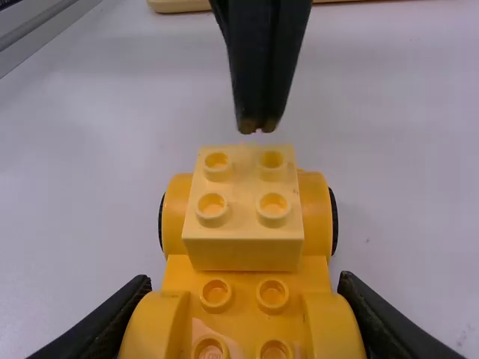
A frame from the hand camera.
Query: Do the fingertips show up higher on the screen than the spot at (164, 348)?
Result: yes
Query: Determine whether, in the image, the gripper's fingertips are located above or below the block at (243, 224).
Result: below
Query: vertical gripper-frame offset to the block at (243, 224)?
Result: up: 30 mm
